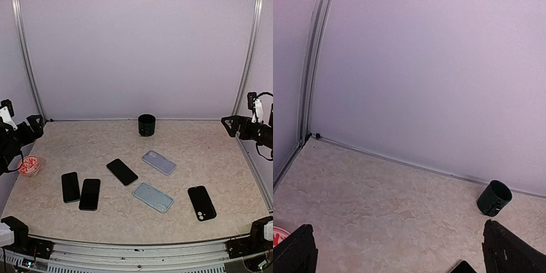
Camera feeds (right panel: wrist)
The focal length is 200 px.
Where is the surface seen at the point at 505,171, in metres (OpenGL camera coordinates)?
(0.375, -0.136, -0.713)

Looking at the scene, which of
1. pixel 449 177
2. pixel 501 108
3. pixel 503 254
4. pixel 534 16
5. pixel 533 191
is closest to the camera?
pixel 503 254

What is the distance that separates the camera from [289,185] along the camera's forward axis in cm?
41.9

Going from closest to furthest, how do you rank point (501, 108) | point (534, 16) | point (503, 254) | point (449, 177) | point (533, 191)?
1. point (503, 254)
2. point (534, 16)
3. point (501, 108)
4. point (449, 177)
5. point (533, 191)

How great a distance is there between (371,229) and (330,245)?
10.4 cm

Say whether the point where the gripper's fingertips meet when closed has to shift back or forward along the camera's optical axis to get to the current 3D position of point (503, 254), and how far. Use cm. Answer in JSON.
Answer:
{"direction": "back", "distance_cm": 1.9}

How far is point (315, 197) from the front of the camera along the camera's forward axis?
0.425 meters

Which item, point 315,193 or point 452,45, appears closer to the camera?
point 315,193

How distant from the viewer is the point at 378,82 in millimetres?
524

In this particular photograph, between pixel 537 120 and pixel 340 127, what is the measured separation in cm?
65.3

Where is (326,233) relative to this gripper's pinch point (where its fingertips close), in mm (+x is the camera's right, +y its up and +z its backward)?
(-167, -154, -270)

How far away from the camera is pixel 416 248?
413 mm

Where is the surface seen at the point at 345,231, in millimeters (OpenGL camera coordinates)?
(-138, -206, -387)

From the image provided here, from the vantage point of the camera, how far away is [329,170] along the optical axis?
51.0 cm

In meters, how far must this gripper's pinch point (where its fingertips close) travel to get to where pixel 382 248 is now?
0.351

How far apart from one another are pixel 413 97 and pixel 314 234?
1.390 ft

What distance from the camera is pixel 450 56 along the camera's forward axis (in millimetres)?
489

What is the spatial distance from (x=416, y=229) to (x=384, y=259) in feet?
0.384

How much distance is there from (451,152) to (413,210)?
240 millimetres

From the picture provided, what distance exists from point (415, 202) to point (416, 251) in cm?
14.9

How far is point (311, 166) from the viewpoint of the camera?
499mm

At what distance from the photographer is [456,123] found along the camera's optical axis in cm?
59.7

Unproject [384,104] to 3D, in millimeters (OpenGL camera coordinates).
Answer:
(-69, 91, -559)

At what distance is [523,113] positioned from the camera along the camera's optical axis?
580 millimetres

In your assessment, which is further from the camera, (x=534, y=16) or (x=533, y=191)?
(x=533, y=191)

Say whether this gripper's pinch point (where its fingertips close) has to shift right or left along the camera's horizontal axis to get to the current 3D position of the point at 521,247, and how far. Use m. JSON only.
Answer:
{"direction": "right", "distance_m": 0.051}
